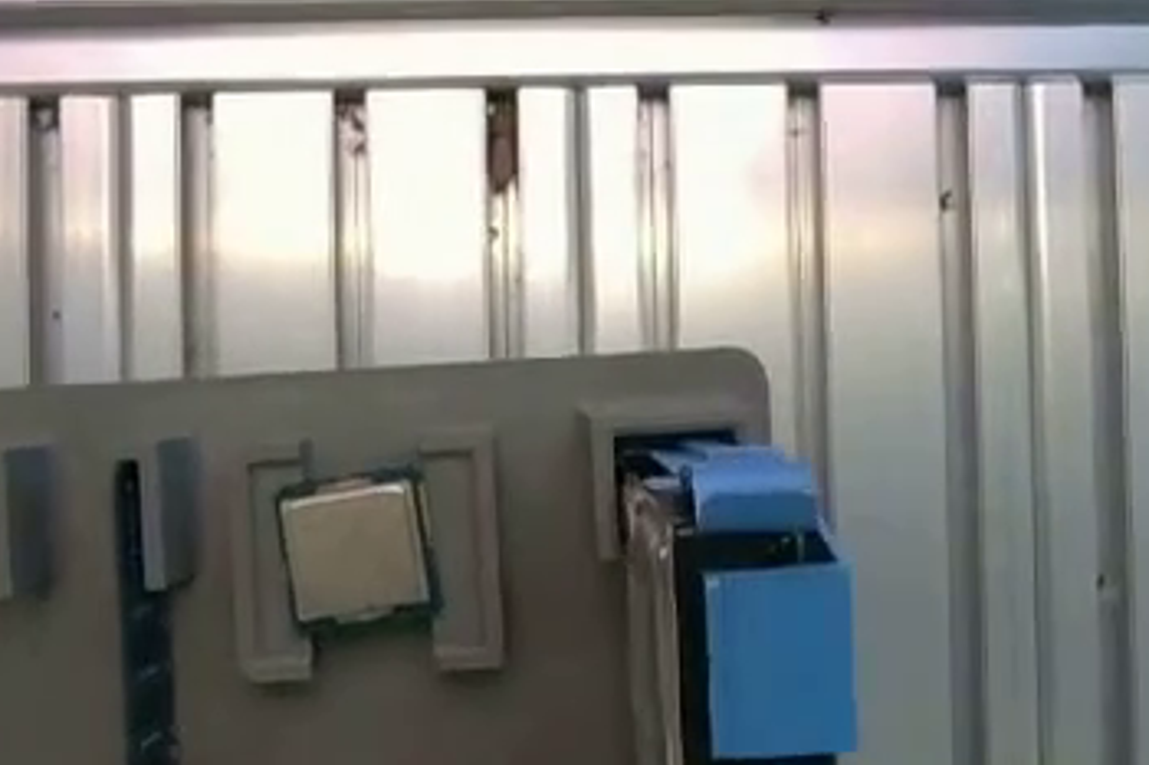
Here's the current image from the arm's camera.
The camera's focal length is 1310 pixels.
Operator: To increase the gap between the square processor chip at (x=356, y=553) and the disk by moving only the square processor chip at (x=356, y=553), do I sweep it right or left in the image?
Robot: left
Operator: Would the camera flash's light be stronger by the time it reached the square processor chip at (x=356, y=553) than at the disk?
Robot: no
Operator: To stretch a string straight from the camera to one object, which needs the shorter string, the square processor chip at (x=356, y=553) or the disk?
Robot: the disk
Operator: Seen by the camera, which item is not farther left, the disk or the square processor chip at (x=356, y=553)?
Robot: the disk
